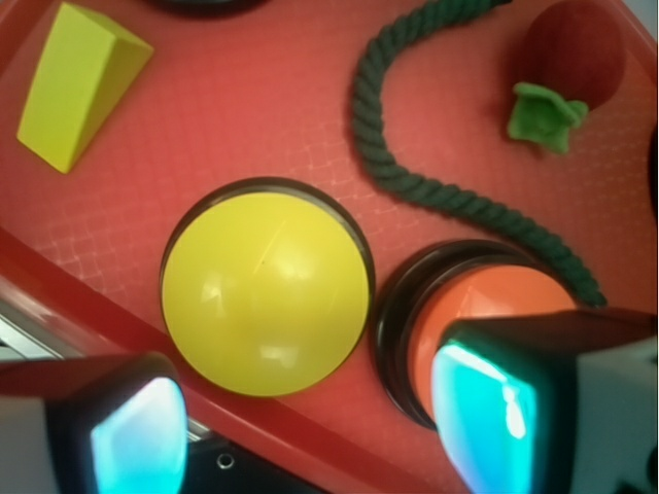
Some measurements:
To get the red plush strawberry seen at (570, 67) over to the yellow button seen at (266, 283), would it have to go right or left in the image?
left
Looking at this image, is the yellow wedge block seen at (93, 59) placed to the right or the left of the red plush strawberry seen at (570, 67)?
left
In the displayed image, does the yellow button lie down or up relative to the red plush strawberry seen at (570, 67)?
down
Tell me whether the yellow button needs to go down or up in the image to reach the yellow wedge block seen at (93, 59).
up
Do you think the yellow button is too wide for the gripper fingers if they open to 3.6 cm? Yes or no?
yes
